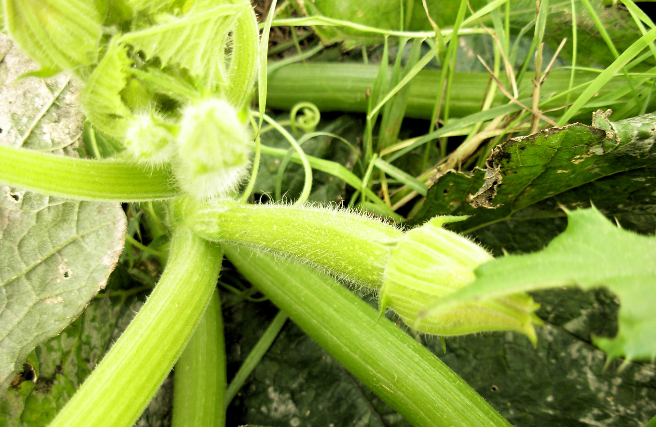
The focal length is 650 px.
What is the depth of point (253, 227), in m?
0.235
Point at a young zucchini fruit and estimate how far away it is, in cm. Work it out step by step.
Position in the image: (377, 260)
Edges: (190, 210), (539, 321)
Apparent size = sqrt((539 - 190)**2 + (321 - 210)**2) = 366 px
True size ~ 11.9 cm
Depth = focal length * true size / apparent size = 650 * 11.9 / 366 = 21.1 cm
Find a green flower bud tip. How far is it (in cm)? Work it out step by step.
Position in the image: (441, 278)
Edges: (391, 253), (535, 336)
Apparent size = sqrt((535 - 391)**2 + (336 - 253)**2) = 166 px
True size ~ 4.8 cm
Depth = focal length * true size / apparent size = 650 * 4.8 / 166 = 18.8 cm
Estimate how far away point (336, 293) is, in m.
0.262
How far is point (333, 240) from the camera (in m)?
0.221
